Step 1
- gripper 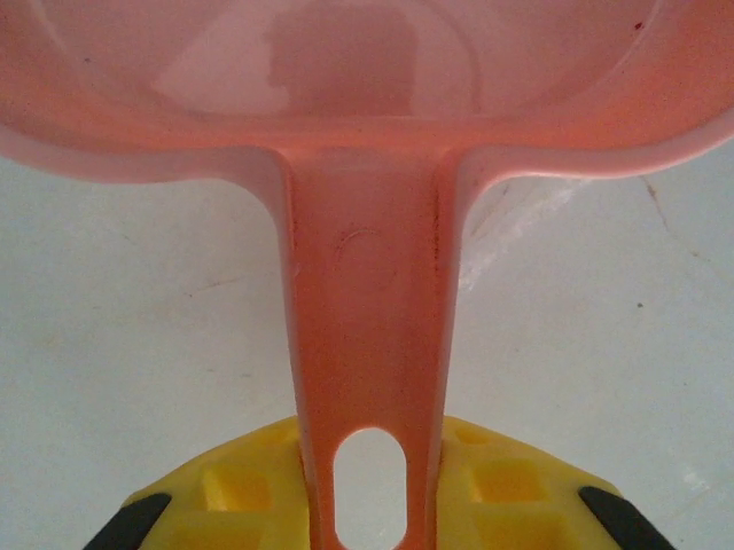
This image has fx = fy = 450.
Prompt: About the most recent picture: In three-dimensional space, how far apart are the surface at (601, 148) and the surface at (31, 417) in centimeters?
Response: 14.7 centimeters

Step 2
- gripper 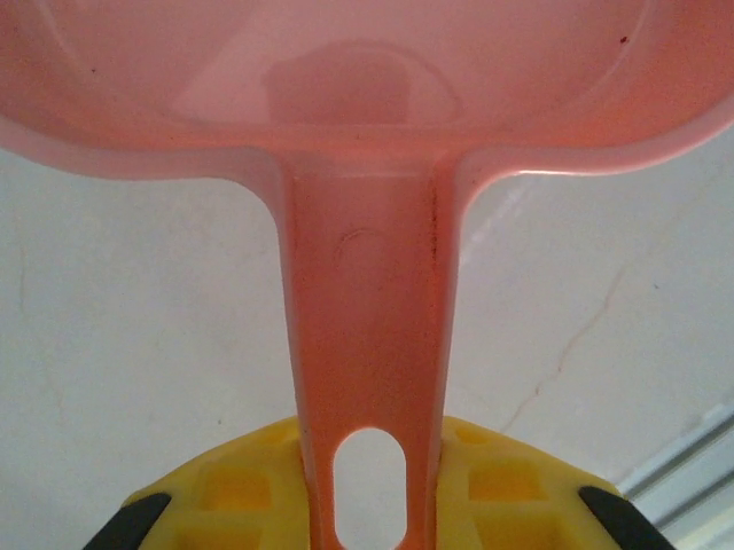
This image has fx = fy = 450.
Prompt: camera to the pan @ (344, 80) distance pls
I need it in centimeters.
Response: 11.4 centimeters

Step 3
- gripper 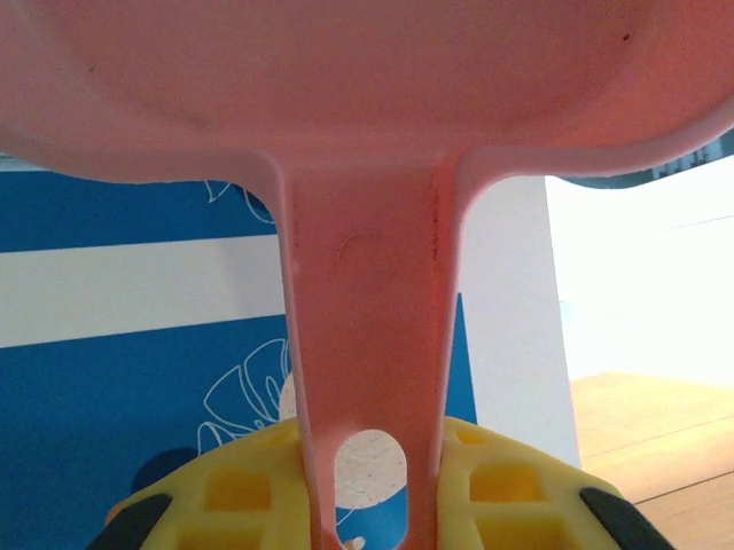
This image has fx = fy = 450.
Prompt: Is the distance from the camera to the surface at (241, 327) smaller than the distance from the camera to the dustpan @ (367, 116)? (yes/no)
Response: No

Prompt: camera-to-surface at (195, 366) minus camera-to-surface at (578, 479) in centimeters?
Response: 51.2 centimeters

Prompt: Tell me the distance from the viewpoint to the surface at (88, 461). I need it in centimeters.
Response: 53.0 centimeters

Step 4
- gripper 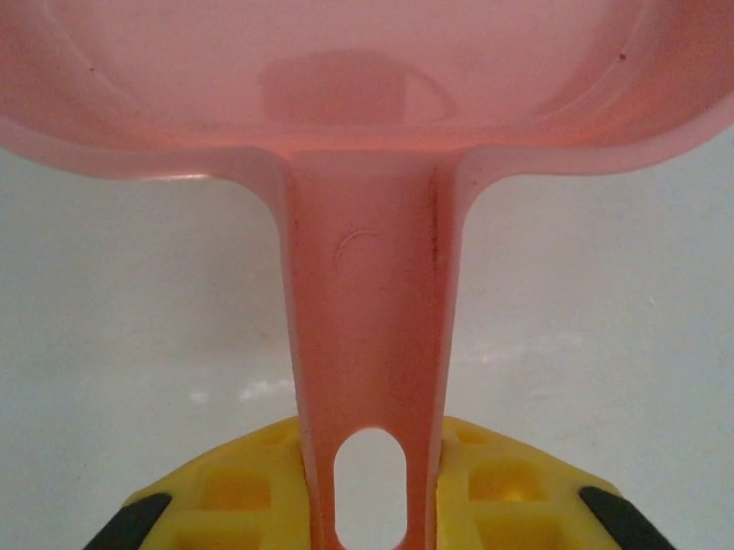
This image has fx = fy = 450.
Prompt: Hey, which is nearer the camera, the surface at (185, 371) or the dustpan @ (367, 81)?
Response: The dustpan @ (367, 81)

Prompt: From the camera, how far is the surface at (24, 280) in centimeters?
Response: 11.0 centimeters

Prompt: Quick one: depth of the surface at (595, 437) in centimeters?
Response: 14.8 centimeters

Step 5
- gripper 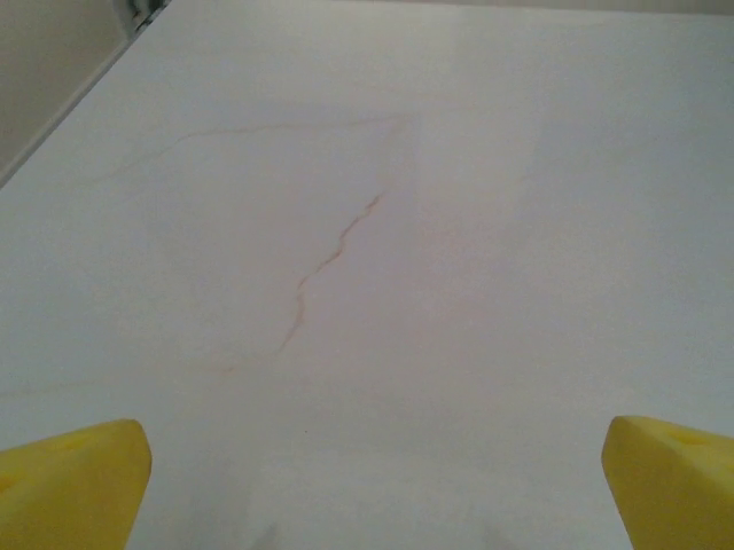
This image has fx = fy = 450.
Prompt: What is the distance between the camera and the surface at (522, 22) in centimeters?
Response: 33.9 centimeters

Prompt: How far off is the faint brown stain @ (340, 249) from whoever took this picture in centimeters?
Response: 21.2 centimeters

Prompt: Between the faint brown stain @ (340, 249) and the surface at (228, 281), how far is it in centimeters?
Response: 5.3 centimeters

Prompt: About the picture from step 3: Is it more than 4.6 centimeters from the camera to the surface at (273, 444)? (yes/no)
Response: Yes

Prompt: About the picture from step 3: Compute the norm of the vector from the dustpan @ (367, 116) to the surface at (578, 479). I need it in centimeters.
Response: 7.3 centimeters

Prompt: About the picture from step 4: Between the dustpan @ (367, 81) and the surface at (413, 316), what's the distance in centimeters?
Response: 5.7 centimeters

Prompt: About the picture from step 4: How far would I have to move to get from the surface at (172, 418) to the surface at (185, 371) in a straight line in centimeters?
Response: 1.5 centimeters

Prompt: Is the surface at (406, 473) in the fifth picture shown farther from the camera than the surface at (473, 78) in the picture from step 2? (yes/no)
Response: Yes

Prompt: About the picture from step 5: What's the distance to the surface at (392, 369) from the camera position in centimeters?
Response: 17.5 centimeters

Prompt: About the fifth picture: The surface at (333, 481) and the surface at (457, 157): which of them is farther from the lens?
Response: The surface at (457, 157)

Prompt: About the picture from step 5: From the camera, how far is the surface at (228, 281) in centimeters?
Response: 20.3 centimeters

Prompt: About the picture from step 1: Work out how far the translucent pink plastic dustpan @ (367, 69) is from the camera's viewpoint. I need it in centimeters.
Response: 9.1 centimeters

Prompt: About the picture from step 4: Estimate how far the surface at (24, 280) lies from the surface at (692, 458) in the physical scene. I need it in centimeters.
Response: 21.3 centimeters

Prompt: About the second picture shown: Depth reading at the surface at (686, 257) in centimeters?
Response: 16.1 centimeters

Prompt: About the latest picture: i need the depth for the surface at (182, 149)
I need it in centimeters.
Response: 26.0 centimeters

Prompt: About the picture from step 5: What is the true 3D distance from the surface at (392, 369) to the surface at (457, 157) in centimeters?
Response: 13.1 centimeters

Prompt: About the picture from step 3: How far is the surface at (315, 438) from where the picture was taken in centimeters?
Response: 7.1 centimeters

